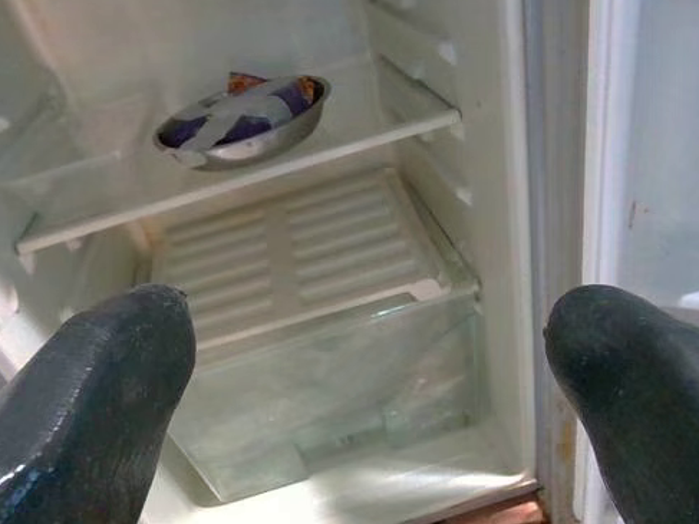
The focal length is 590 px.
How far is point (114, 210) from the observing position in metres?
0.477

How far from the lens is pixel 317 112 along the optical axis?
1.630ft

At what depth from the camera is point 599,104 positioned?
25.6 centimetres

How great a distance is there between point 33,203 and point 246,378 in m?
0.250

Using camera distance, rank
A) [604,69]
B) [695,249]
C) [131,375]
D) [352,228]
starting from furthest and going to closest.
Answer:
[352,228] → [695,249] → [604,69] → [131,375]

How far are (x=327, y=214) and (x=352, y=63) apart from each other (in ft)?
0.575

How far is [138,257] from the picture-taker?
0.706 meters

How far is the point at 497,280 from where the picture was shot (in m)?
0.514

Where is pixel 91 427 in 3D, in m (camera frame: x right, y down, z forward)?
(-0.029, 0.018, 0.063)

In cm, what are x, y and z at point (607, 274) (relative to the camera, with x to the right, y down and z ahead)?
(13.1, 0.7, 30.0)

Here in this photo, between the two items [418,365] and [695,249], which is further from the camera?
[418,365]

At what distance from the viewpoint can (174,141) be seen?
500 mm

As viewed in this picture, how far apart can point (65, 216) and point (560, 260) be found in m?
0.392

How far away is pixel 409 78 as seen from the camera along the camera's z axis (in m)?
0.573

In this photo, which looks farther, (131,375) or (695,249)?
(695,249)

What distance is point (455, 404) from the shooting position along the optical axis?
675mm

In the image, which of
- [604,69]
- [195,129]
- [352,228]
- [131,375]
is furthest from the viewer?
[352,228]

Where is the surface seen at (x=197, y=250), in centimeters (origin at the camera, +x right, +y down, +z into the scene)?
(-18.2, -1.3, 69.3)

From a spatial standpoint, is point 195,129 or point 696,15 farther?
point 195,129

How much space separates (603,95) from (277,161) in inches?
10.95

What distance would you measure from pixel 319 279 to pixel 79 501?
532mm

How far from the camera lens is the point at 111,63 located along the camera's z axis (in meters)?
0.630

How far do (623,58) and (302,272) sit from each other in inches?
16.21
